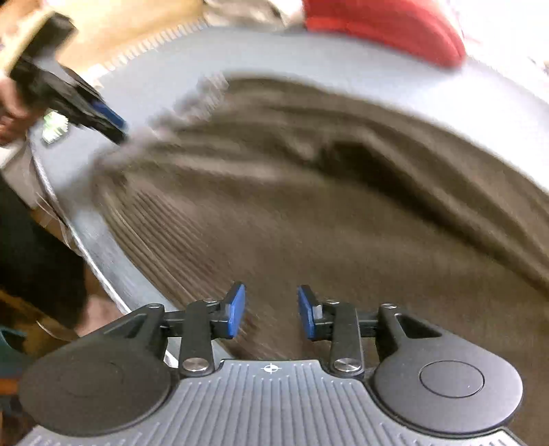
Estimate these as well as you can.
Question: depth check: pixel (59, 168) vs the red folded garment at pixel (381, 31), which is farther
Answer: the red folded garment at pixel (381, 31)

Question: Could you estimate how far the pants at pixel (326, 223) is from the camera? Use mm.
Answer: 297 mm

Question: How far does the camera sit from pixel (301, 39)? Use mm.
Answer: 726 mm

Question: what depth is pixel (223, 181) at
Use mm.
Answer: 333 mm

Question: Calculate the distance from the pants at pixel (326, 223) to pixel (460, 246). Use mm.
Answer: 181 mm

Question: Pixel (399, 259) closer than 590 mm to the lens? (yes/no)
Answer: yes

